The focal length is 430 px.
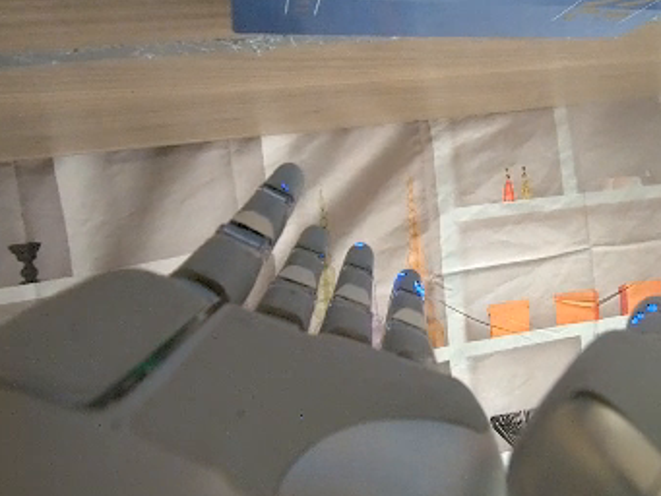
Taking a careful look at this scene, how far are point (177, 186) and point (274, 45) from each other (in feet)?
0.987

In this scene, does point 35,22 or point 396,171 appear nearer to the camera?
point 35,22

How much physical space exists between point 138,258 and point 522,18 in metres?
0.475

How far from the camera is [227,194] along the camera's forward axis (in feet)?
1.780

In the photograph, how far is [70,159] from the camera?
54.1 centimetres

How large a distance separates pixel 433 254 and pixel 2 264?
0.481 meters

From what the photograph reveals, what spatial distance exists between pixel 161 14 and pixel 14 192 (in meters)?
0.402

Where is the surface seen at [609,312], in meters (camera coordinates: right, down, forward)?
(0.377, 0.082, 0.532)

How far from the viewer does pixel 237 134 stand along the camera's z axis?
0.499m

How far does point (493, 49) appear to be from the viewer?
31.4 cm

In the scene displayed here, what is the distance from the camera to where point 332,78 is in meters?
0.348

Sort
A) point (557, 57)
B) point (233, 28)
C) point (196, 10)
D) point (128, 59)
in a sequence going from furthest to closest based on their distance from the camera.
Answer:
point (557, 57) > point (128, 59) > point (196, 10) > point (233, 28)

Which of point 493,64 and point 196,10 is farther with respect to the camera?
point 493,64

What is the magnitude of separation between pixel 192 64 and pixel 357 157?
26.1cm

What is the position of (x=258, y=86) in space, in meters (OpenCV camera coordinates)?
(-0.053, -0.118, 0.353)

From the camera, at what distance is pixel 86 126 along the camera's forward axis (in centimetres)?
42.4

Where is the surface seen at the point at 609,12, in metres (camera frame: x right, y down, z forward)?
(0.155, -0.121, 0.214)

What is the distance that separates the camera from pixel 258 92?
367mm

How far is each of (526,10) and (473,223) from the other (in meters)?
0.348

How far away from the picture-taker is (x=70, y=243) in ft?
1.792

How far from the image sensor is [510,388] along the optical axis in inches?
21.12

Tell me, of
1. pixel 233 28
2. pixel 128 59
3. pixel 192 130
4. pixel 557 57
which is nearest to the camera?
pixel 233 28

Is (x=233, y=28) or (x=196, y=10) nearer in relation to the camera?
(x=233, y=28)
